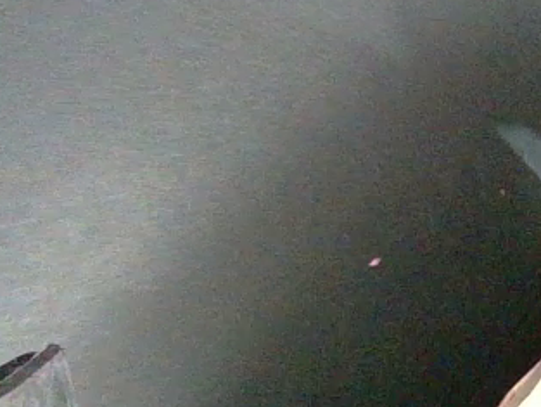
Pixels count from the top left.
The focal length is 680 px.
Prompt: depth from camera for the spot at pixel (x=14, y=187)
(1) 0.13 m
(2) 0.25 m
(3) 0.07 m
(4) 0.04 m
Response: 1

Prompt: What's the camera depth reading for the spot at pixel (x=232, y=168)?
(1) 0.04 m
(2) 0.08 m
(3) 0.15 m
Response: 3

Prompt: Depth to the spot at pixel (x=446, y=227), please.
(1) 0.19 m
(2) 0.31 m
(3) 0.11 m
(4) 0.52 m
Response: 1

Prompt: Which object lies further away from the lens, the spot at pixel (x=177, y=385) or the spot at pixel (x=477, y=361)?
(1) the spot at pixel (x=177, y=385)
(2) the spot at pixel (x=477, y=361)
Response: 2

Prompt: how far away is the spot at pixel (x=216, y=345) from the camera in this shot
(1) 0.17 m
(2) 0.08 m
Response: 1

Prompt: What's the camera depth reading for the spot at pixel (x=303, y=352)?
(1) 0.11 m
(2) 0.06 m
(3) 0.18 m
Response: 3

Prompt: If you measured straight from the spot at pixel (x=177, y=385) to the spot at pixel (x=446, y=227) with a ruler, what would you get?
(1) 0.27 m
(2) 0.18 m
(3) 0.08 m
(4) 0.12 m
Response: 3

